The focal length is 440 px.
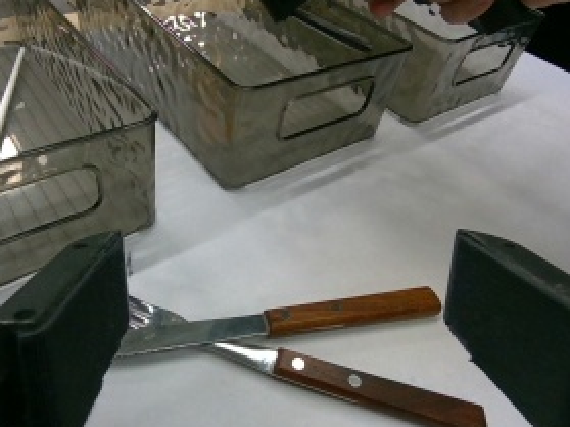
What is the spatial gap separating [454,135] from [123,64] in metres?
0.28

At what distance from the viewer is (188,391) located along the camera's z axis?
0.19 metres

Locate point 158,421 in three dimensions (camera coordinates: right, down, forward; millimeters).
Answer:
(-54, 88, 181)

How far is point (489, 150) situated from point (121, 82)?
30.2 cm

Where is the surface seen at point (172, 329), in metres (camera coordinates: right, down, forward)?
(-0.054, 0.056, 0.206)

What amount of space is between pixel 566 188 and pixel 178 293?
315 mm

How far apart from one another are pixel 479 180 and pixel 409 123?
0.262 feet

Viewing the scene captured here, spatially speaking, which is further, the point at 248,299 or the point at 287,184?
the point at 287,184

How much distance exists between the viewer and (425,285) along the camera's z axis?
0.27 metres

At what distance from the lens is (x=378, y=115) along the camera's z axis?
1.153 feet

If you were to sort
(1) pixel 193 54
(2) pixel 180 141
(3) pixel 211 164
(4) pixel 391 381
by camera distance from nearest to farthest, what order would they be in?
1. (4) pixel 391 381
2. (1) pixel 193 54
3. (3) pixel 211 164
4. (2) pixel 180 141

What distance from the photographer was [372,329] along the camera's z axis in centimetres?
23.6

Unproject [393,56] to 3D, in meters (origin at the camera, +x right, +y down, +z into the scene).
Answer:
(0.072, -0.106, 0.306)

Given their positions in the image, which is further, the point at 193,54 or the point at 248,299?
the point at 193,54

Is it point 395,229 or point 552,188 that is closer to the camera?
point 395,229

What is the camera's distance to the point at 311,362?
0.671ft

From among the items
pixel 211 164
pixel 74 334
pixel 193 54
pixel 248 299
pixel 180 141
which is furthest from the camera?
pixel 180 141

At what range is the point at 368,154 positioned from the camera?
1.152 ft

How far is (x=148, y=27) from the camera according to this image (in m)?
0.30

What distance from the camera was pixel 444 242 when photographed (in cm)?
29.5

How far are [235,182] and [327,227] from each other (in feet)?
0.22

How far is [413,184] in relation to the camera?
33.4 centimetres

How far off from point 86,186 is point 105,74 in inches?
2.78
